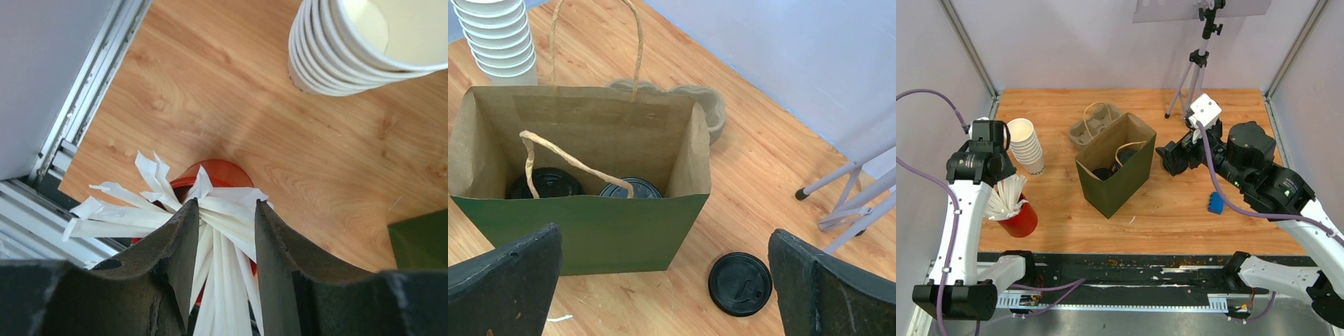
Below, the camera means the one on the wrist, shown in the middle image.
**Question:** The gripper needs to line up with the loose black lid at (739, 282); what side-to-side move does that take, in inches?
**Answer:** I'd say 3.9 inches to the right.

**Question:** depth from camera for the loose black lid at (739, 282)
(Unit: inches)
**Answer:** Estimated at 20.4 inches.

